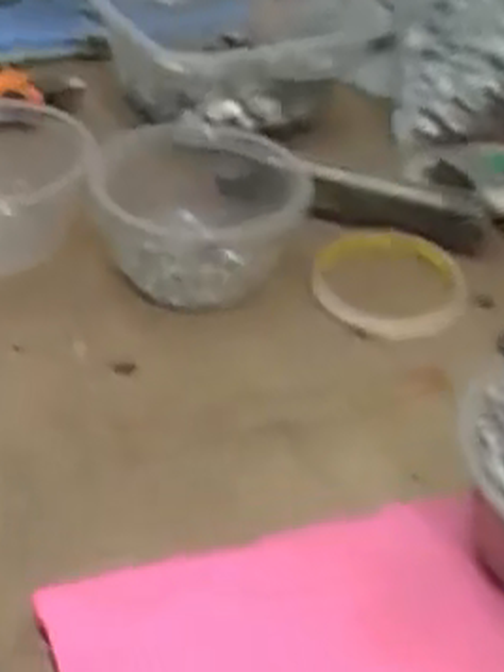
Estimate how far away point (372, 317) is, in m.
0.604
